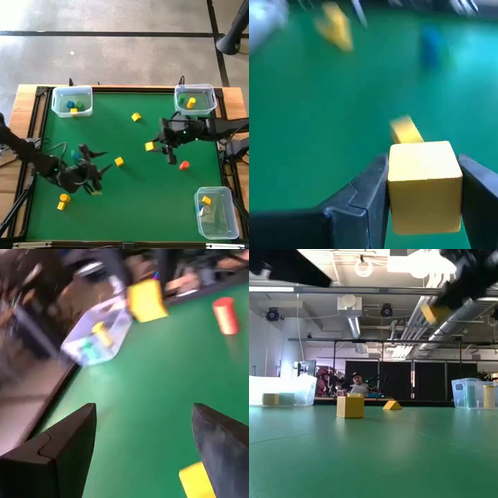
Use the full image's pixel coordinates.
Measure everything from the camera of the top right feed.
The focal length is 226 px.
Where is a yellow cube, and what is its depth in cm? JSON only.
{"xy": [424, 183], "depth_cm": 8.5}
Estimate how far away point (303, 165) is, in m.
0.295
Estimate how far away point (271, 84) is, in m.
0.376
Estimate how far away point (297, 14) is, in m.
0.499
